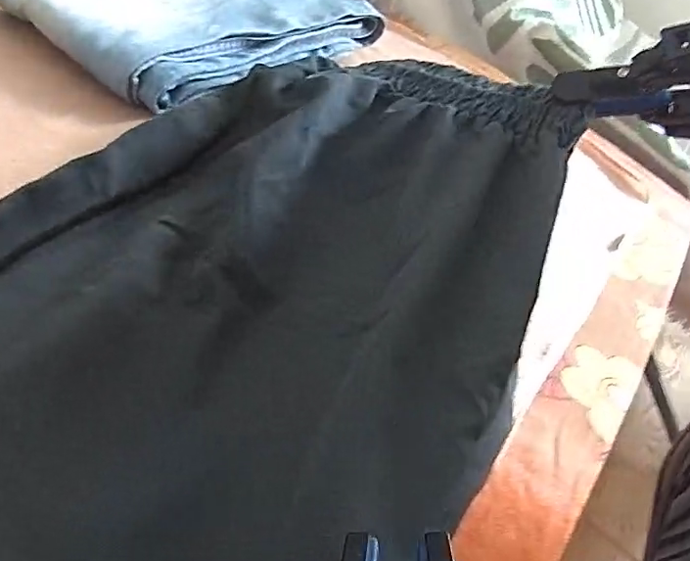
(1) What's the camera's distance to the spot at pixel (558,100) (centimetres)?
Solution: 28.2 centimetres.
(2) Find the depth of the spot at pixel (279,455). Report lengths in centimetres.
Solution: About 16.9 centimetres from the camera.
(3) Depth of the spot at pixel (627,323) from the viewer (centimetres)?
Solution: 31.4 centimetres.
(4) Camera distance of the spot at pixel (108,97) (centimetres)?
Solution: I'd estimate 32.8 centimetres.
